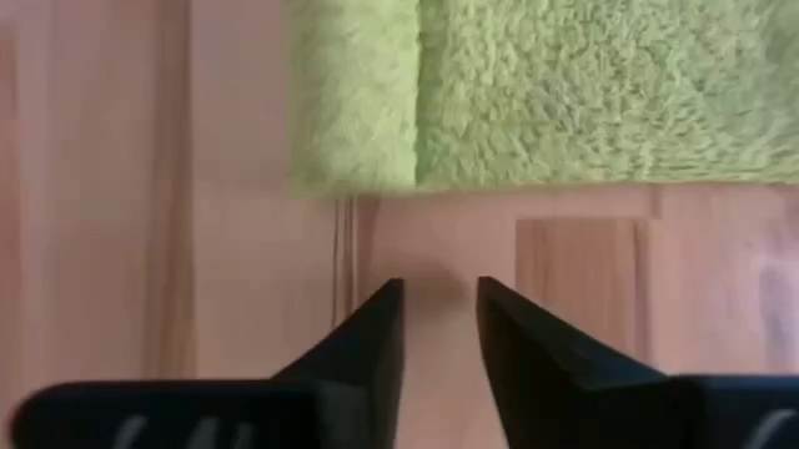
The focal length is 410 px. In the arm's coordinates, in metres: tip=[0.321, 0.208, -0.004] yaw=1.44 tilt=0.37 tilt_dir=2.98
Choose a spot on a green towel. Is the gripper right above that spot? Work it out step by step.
Green towel: at (462, 94)
Where the gripper would land: (442, 292)
Offset right in the image ≈ 0.006 m
Offset up in the image ≈ 0.055 m
Image right, in the arm's axes = (cos(yaw), sin(yaw)) = (cos(1.44), sin(1.44)) = (0.130, 0.991)
Image up, in the arm's axes = (-sin(yaw), cos(yaw)) = (-0.991, 0.130)
Move = offset right × image right + offset up × image up = 0.006 × (0.130, 0.991) + 0.055 × (-0.991, 0.130) = (-0.054, 0.013) m
New position = tip + move = (0.321, 0.208) + (-0.054, 0.013) = (0.267, 0.221) m
Distance to move = √((-0.054)² + 0.013²) = 0.056 m
Lined up (within 0.02 m)? 0.056 ≥ 0.02, so no
